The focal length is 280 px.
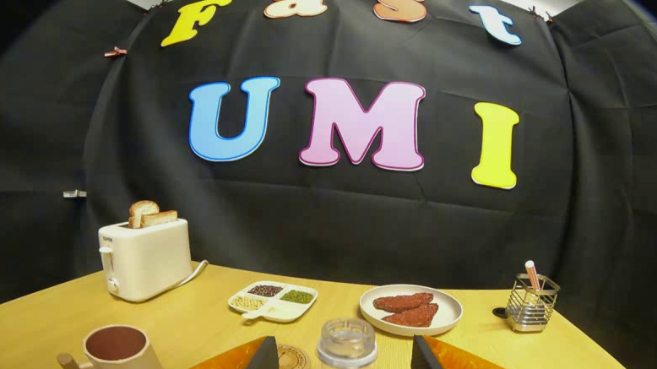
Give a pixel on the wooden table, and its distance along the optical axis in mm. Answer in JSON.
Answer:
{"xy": [192, 326], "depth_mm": 357}

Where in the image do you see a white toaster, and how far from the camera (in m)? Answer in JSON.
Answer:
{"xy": [145, 260], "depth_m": 0.449}

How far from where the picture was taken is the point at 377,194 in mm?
731

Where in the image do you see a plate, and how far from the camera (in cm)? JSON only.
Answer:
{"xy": [411, 309], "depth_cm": 43.5}

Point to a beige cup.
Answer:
(117, 353)

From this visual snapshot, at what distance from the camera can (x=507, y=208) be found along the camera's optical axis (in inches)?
26.81

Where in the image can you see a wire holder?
(532,303)

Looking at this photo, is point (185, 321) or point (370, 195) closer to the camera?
point (185, 321)

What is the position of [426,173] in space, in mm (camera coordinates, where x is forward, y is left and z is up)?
(720, -262, 40)

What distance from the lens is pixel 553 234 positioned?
65.1 centimetres

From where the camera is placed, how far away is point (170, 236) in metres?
0.53

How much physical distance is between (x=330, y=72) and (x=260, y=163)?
1.229 feet

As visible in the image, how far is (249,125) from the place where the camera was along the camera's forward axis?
0.80 meters

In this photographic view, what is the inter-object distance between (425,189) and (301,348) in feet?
1.83

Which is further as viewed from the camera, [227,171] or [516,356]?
[227,171]

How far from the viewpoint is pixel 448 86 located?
733mm

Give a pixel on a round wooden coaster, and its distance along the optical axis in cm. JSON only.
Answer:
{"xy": [290, 362], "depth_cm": 26.4}

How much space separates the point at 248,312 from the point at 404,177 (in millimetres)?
540

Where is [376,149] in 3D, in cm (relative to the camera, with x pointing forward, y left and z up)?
(74.3, -12.8, 11.1)

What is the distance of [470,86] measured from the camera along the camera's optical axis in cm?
72.5

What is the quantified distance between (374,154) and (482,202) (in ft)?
1.12

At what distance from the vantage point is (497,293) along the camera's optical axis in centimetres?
50.2

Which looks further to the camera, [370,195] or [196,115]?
[196,115]
